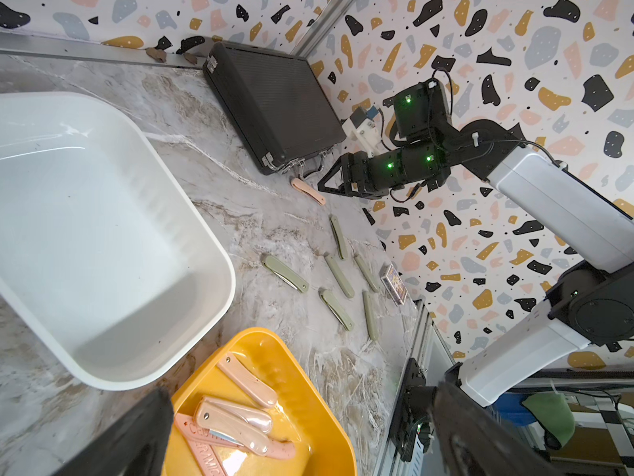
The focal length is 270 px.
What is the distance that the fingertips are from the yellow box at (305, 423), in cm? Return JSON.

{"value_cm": 31.2}

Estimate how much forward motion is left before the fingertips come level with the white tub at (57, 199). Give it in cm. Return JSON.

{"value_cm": 19.2}

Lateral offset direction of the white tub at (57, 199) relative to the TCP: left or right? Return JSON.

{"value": "left"}

